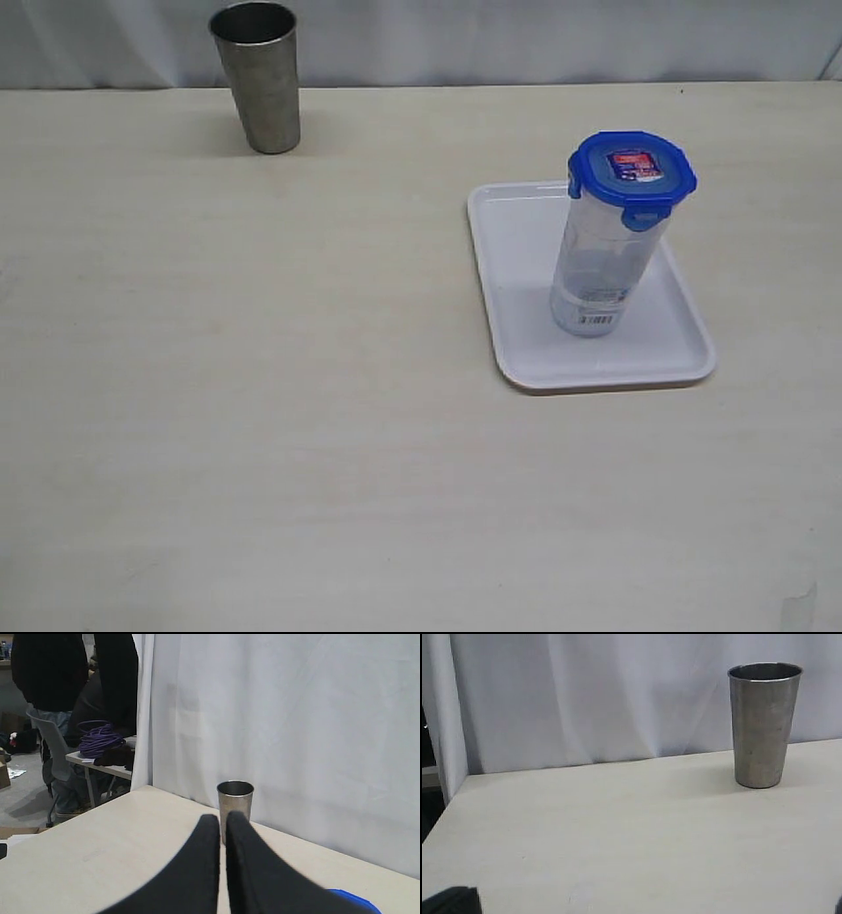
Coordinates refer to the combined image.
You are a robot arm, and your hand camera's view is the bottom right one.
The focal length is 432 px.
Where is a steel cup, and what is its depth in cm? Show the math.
Position in the image: (764, 723)
Opposite edges: (765, 663), (765, 788)
Size in pixels = 788 - 663 = 125 px
Physical size ~ 15.9 cm
Distance from the camera = focal length * physical size / size in pixels = 432 * 15.9 / 125 = 55.0 cm
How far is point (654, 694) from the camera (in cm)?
63.3
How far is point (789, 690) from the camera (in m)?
0.496
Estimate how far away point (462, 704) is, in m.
0.609
